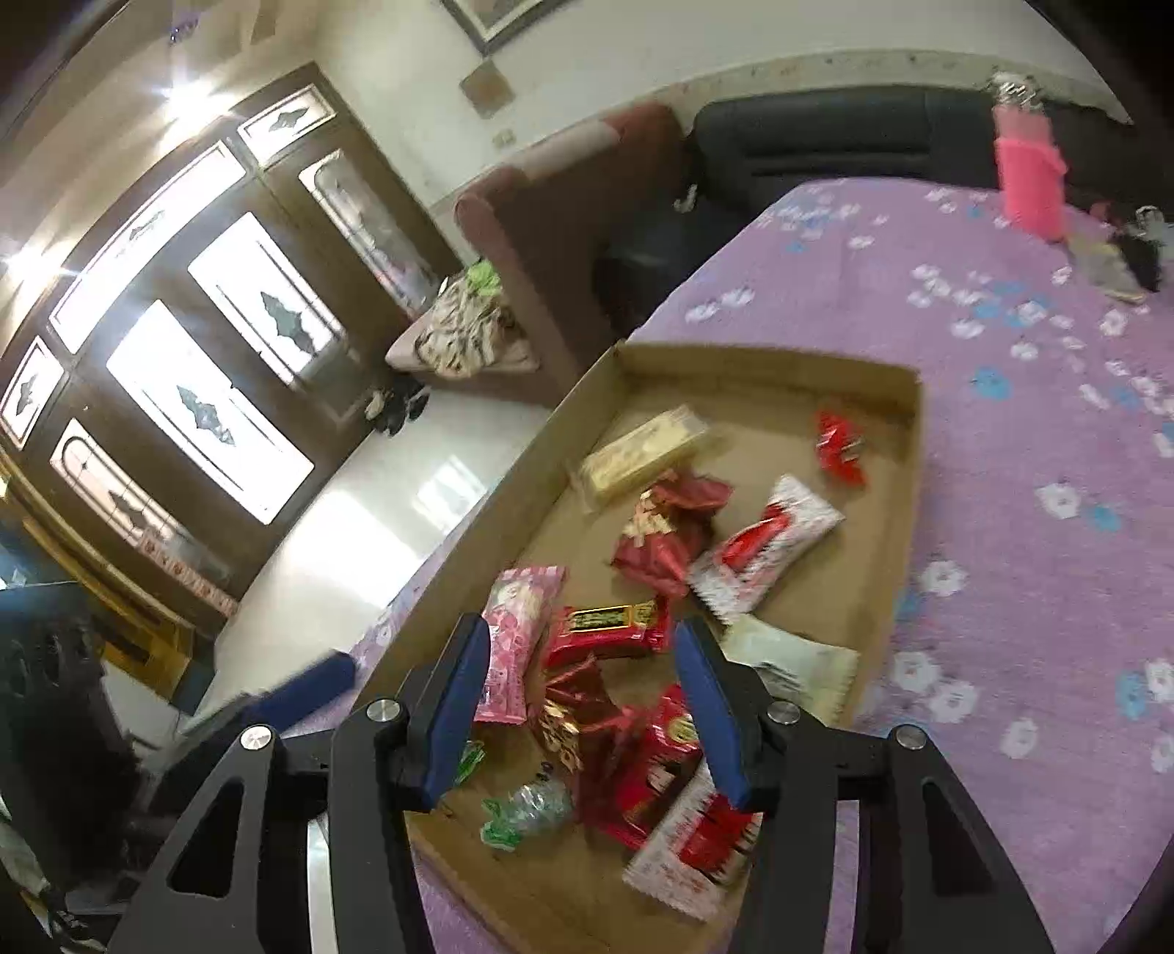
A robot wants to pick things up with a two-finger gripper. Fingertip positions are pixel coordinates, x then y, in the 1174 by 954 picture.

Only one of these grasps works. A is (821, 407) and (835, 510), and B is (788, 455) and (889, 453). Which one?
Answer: B

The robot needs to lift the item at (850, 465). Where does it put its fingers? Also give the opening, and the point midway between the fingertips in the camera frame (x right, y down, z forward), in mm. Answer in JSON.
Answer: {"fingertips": [[798, 459], [878, 449]], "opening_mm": 46, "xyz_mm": [134, -27, 205]}

